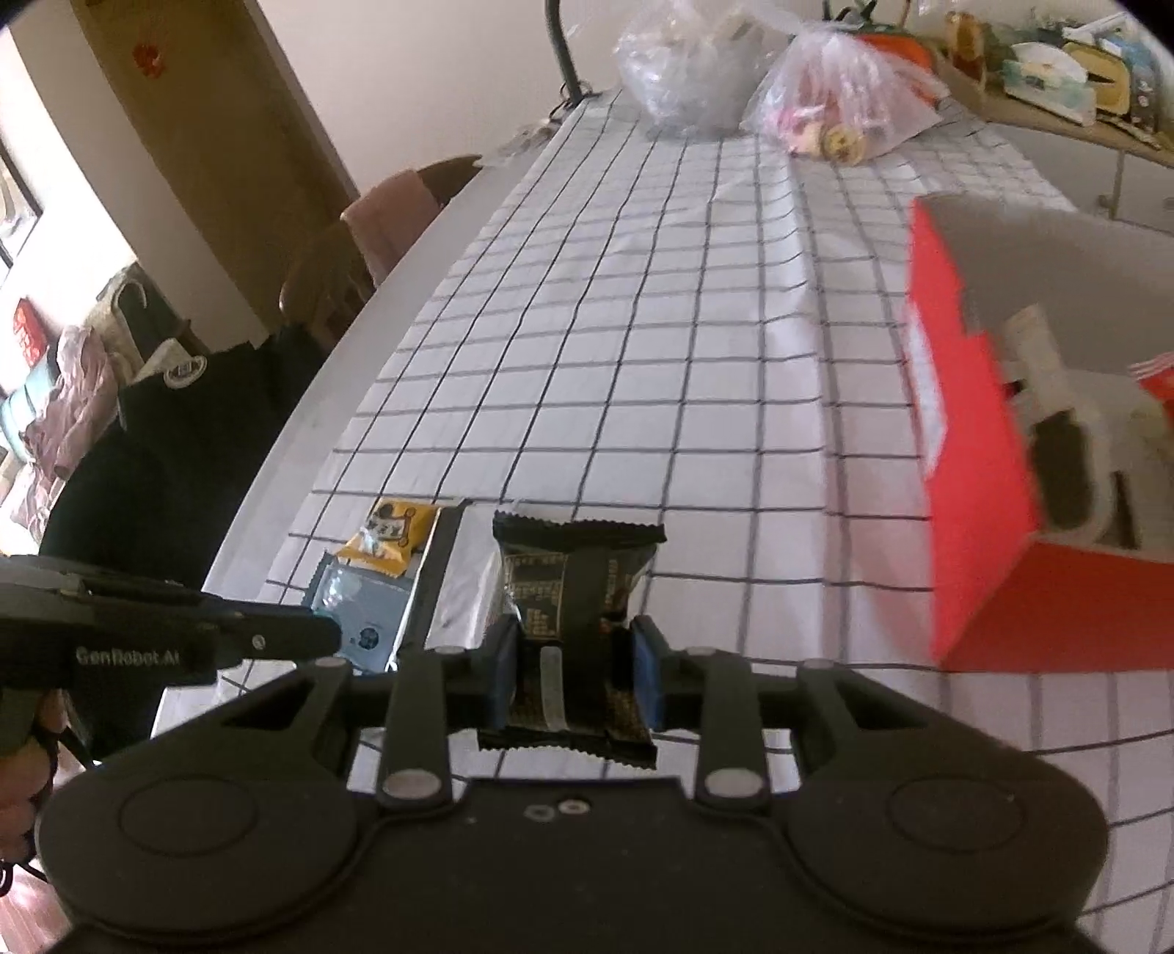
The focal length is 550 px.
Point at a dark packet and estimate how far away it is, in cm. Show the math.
Position in the image: (573, 586)
Edge pixels: (568, 747), (579, 521)
Apparent size = sqrt((579 - 568)^2 + (747 - 521)^2) = 226 px
True size: about 5.7 cm
Depth = focal length * true size / apparent size = 550 * 5.7 / 226 = 13.9 cm
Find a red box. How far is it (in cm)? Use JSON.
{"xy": [976, 470], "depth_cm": 15.4}
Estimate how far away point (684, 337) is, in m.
0.35
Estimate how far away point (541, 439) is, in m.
0.33
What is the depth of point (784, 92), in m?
0.45
